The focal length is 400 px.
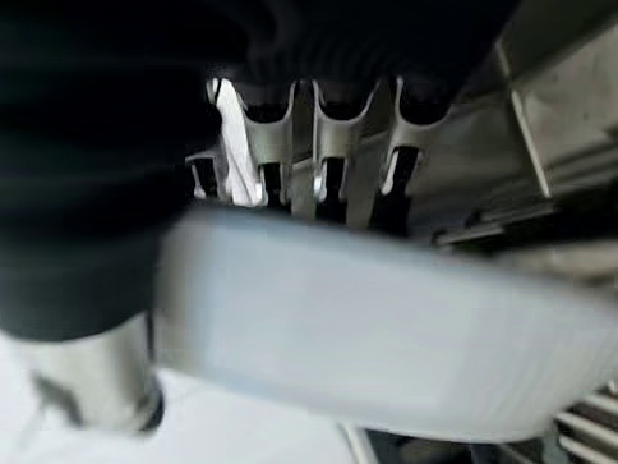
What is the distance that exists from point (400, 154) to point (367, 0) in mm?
75

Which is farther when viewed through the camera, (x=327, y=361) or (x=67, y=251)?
(x=327, y=361)

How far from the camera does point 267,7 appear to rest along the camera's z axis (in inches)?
2.43

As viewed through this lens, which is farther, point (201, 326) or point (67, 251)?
point (201, 326)

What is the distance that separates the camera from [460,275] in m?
0.078

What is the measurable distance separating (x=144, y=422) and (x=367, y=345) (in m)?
0.059

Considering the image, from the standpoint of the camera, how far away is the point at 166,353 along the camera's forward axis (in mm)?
95

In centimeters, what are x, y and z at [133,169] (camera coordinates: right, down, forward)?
(-2.6, -0.9, 6.0)

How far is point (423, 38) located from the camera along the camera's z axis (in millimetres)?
82

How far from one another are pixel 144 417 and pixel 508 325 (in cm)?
8.6

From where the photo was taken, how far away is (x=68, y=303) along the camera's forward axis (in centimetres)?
6.9

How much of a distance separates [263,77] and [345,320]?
52 mm

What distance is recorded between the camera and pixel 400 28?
0.079 m

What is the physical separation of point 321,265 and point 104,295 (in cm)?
4.1

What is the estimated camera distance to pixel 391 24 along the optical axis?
3.03 inches

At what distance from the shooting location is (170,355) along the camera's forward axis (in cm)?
9.5

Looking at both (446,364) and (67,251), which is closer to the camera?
(67,251)

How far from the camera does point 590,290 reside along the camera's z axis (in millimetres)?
82

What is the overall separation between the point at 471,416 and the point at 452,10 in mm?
84

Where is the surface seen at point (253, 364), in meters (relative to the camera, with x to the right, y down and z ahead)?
(-0.013, 0.032, 0.093)

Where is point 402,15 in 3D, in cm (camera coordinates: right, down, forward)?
(1.6, -3.8, 7.6)
